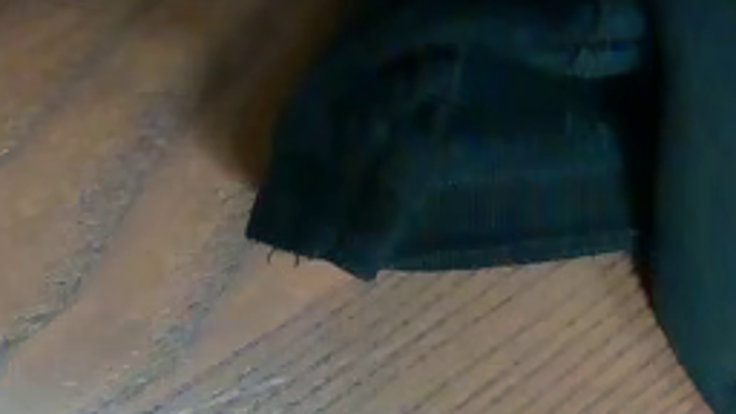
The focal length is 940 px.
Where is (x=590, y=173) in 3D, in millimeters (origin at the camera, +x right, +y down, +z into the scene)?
(37, -5, 174)

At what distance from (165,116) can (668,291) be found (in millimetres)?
99

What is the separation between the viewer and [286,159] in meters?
0.148

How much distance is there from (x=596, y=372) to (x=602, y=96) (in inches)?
2.22

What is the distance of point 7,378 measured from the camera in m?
0.151

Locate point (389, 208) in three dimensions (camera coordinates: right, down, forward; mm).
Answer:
(3, 0, 148)

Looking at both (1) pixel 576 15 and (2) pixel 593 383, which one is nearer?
(1) pixel 576 15

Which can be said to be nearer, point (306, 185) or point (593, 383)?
point (306, 185)

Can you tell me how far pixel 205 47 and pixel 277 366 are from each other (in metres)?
0.058

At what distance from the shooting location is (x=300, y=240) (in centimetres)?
15.0

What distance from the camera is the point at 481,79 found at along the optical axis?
15.7cm

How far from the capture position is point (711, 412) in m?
0.204

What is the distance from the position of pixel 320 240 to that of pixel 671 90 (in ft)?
0.202

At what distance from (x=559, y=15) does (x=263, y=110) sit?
4.9 cm

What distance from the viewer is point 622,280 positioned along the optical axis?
0.635 feet

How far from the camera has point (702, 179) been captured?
0.172m

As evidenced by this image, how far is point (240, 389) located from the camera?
166 millimetres

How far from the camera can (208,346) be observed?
16.4cm

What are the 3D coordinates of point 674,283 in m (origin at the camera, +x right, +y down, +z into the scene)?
(0.055, 0.015, 0.185)

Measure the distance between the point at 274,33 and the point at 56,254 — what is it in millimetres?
53
